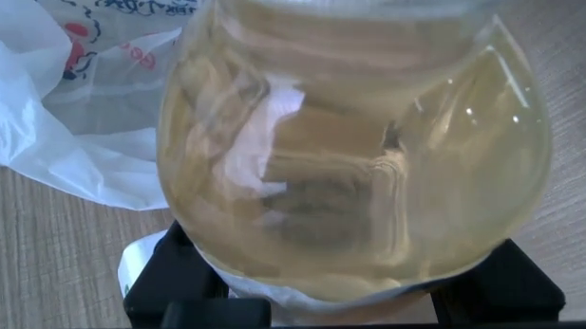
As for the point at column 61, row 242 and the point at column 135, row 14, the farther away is the point at column 135, row 14.
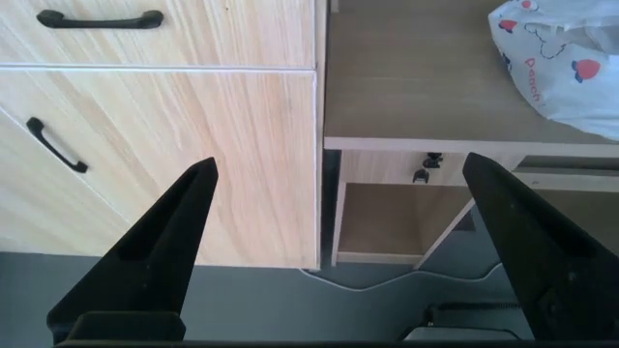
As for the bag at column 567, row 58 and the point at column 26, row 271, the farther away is the point at column 26, row 271.
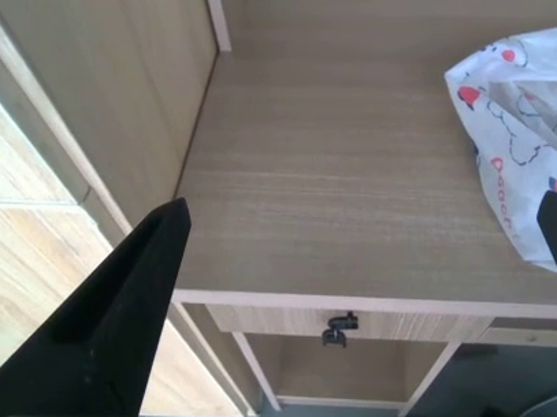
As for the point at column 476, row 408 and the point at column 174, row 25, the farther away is the point at column 476, row 408.
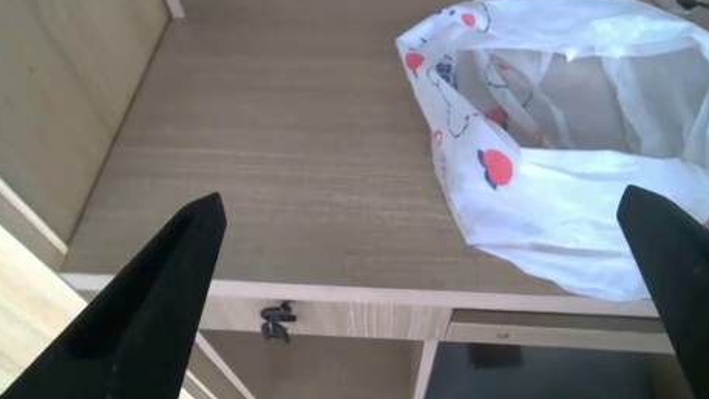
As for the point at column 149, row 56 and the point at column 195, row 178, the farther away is the point at column 149, row 56.
